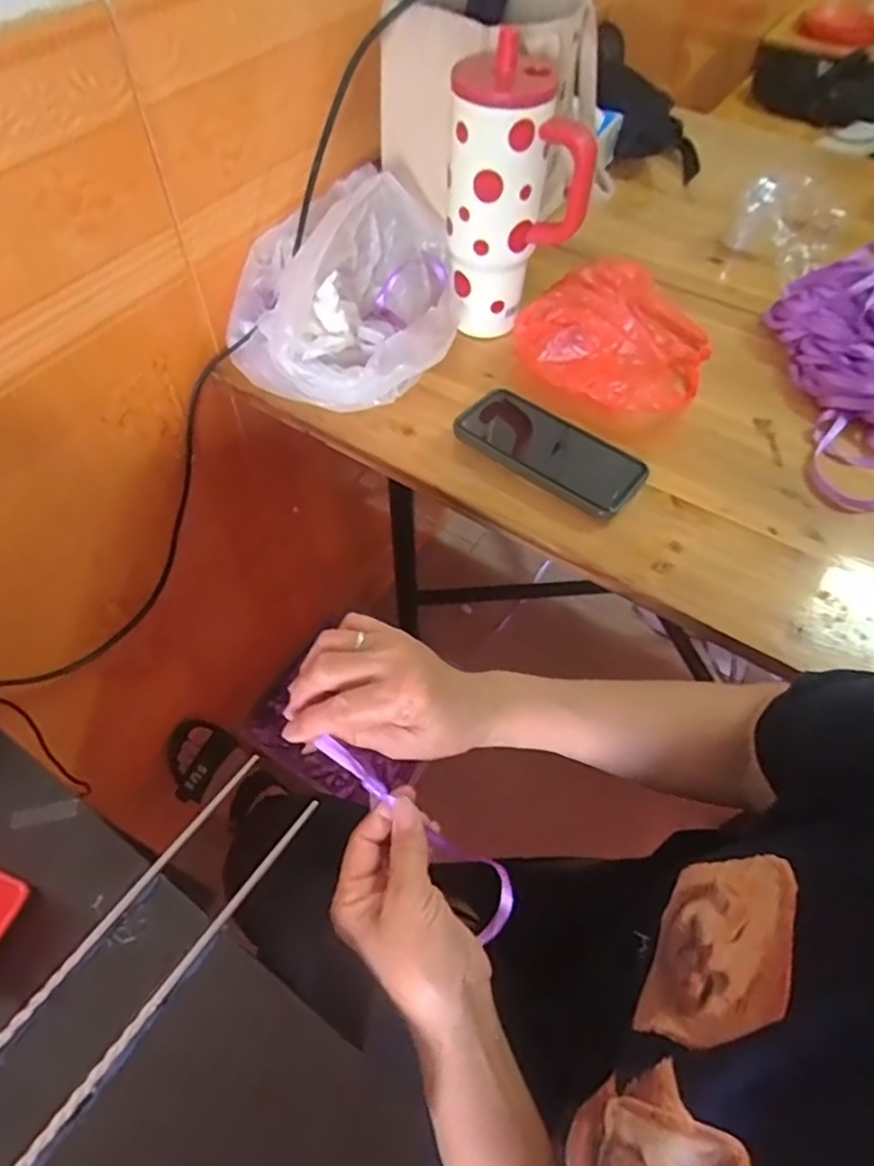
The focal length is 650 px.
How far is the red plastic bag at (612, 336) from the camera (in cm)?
62.8
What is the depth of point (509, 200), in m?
0.53
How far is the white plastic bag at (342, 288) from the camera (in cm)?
61.6
